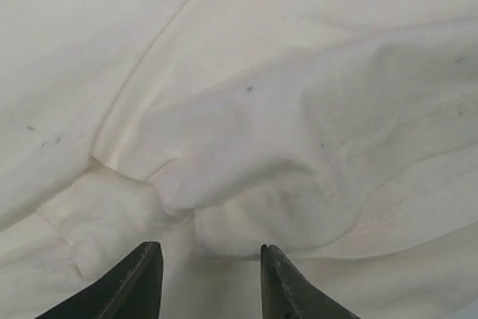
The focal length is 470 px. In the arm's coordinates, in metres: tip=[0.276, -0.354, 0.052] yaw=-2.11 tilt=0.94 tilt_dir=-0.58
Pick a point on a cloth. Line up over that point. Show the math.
Cloth: at (357, 77)
Spot straight below the gripper: (208, 251)
Gap right in the picture ≈ 0.050 m
Gap up in the picture ≈ 0.059 m
Picture right, in the arm's axes = (cos(yaw), sin(yaw)) = (cos(-2.11), sin(-2.11)) = (-0.513, -0.858)
Picture up, in the arm's axes = (-sin(yaw), cos(yaw)) = (0.858, -0.513)
Move = gap right · picture right + gap up · picture up = 0.050 · (-0.513, -0.858) + 0.059 · (0.858, -0.513) = (0.025, -0.073) m
New position = tip + move = (0.276, -0.354) + (0.025, -0.073) = (0.301, -0.427) m
Distance to move = √(0.025² + (-0.073)²) = 0.077 m
Lined up before the move (within 0.02 m)? 0.077 ≥ 0.02, so no
